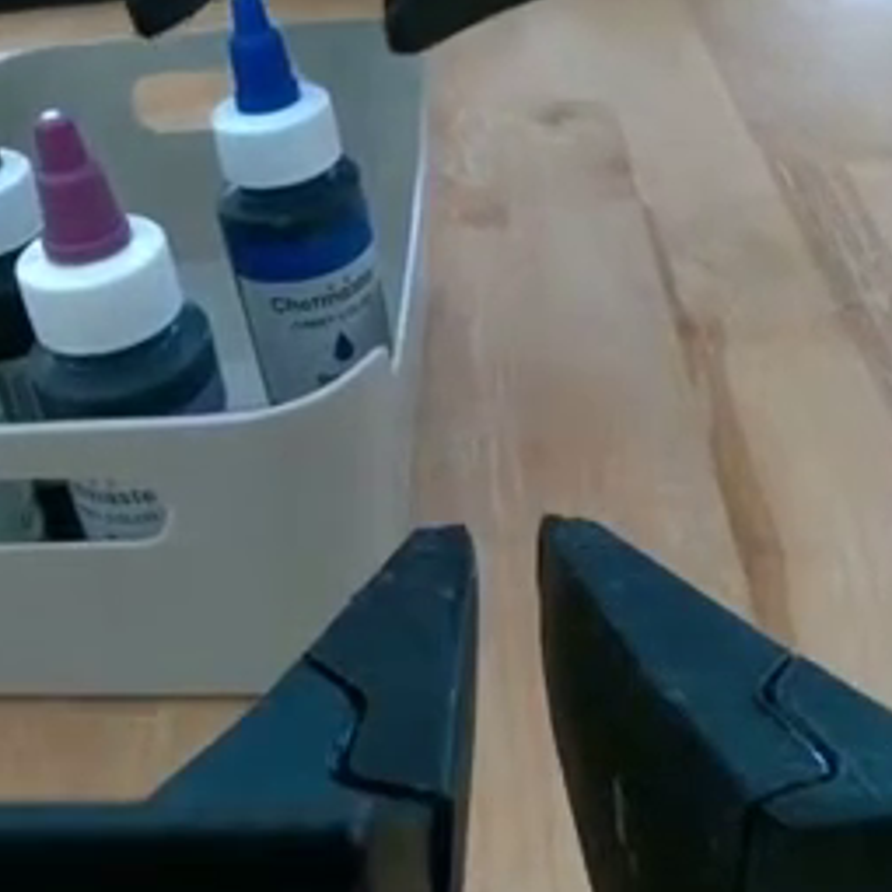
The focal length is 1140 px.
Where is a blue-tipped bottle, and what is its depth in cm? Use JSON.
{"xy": [292, 211], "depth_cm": 25.5}
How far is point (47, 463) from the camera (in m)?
0.20
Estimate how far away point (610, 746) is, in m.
0.08
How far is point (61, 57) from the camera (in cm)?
35.8
